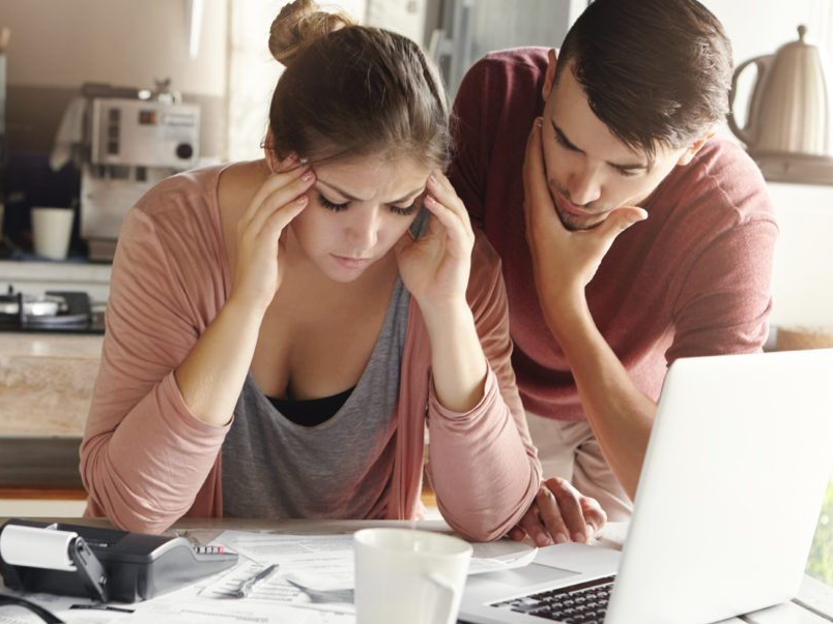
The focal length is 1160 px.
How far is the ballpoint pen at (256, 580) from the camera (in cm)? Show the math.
Edges: (233, 597), (274, 563)
Physical size across the view ~ 4.7 cm
Size in the image = sqrt((274 - 233)**2 + (597 - 563)**2) = 53 px
Depth = focal length * physical size / size in the image = 1160 * 4.7 / 53 = 102.9 cm
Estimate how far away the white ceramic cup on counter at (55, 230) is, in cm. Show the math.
Edges: (53, 207), (53, 260)
Physical size across the view ~ 16.9 cm
Size in the image = 260 - 207 = 53 px
Depth = focal length * physical size / size in the image = 1160 * 16.9 / 53 = 369.9 cm
